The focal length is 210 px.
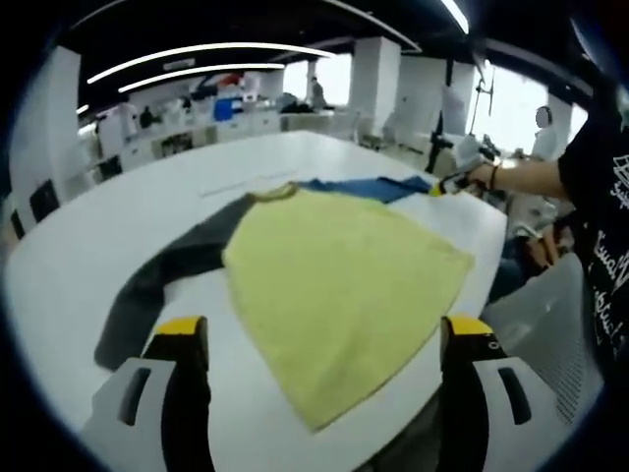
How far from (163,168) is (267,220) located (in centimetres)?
63.5

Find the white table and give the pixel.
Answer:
(88, 256)

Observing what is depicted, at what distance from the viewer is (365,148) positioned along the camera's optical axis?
2.983ft

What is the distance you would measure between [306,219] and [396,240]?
16.7 cm

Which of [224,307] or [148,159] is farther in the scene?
[148,159]

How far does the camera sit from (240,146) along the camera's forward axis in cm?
84.6

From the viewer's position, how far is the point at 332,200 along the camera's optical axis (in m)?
0.449

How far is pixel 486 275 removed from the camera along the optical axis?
281mm

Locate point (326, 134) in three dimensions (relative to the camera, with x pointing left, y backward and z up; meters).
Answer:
(-0.059, -2.403, 1.206)

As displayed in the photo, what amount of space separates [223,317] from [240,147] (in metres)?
0.826

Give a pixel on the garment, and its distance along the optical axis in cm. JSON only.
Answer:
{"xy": [344, 285], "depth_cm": 26.5}

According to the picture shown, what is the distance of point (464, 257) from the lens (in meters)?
0.319

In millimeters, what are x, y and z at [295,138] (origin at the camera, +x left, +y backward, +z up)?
(139, -1009, 485)

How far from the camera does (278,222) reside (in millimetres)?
369

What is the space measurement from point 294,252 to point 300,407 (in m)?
0.216

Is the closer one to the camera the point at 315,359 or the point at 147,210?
the point at 315,359

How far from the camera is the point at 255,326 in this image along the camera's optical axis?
0.681 feet

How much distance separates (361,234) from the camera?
14.05 inches

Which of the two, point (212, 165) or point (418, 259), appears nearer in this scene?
point (418, 259)
